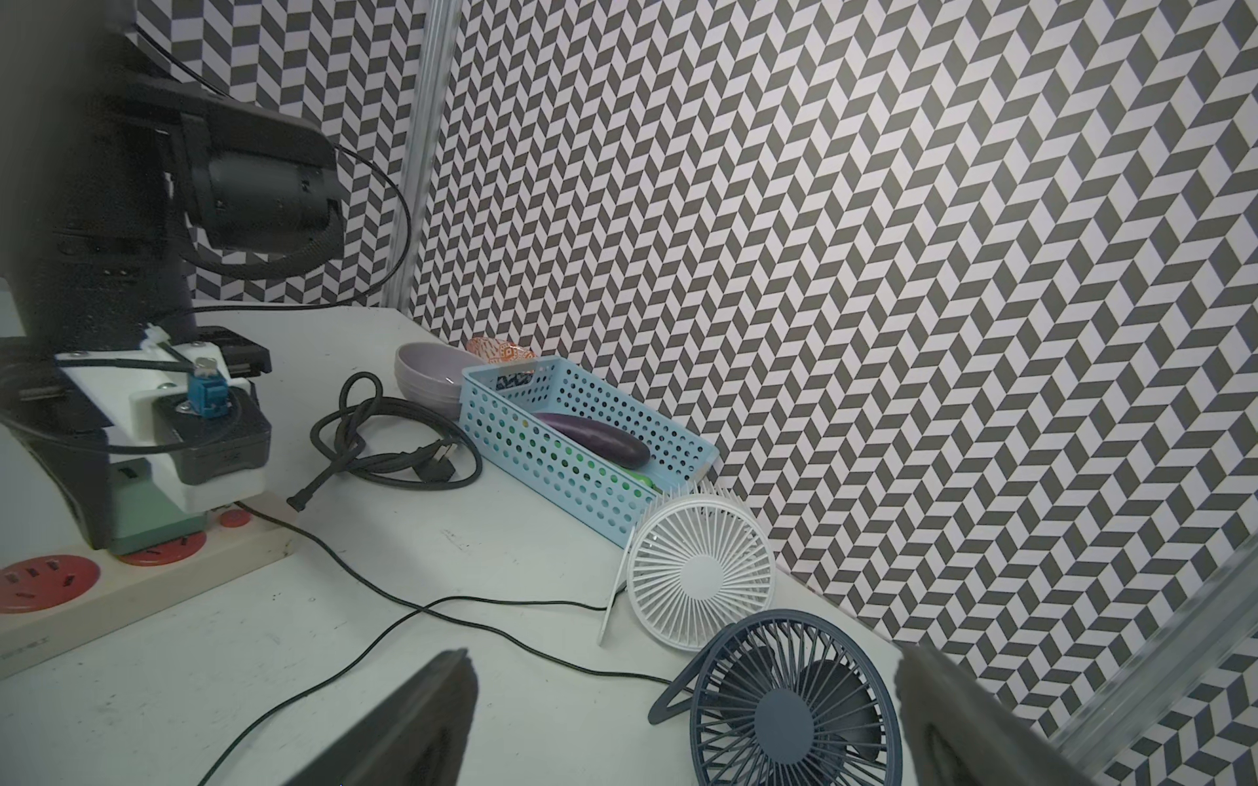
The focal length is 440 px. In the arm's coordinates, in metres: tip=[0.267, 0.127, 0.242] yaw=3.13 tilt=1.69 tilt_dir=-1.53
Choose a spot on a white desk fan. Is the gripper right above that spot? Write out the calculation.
White desk fan: at (702, 572)
Where the gripper would land: below the image
Gap right in the image ≈ 0.091 m
Gap up in the image ≈ 0.242 m
Image right, in the arm's axes = (cos(yaw), sin(yaw)) = (cos(3.13), sin(3.13)) = (-1.000, 0.012)
Image up, in the arm's axes = (-sin(yaw), cos(yaw)) = (-0.012, -1.000)
Move = gap right × image right + gap up × image up = 0.091 × (-1.000, 0.012) + 0.242 × (-0.012, -1.000) = (-0.094, -0.241) m
Target = tip + move = (0.267, 0.127) + (-0.094, -0.241) = (0.173, -0.114) m
Length of the move = √((-0.094)² + (-0.241)²) = 0.259 m
Lined up (within 0.02 m)? 0.259 ≥ 0.02, so no
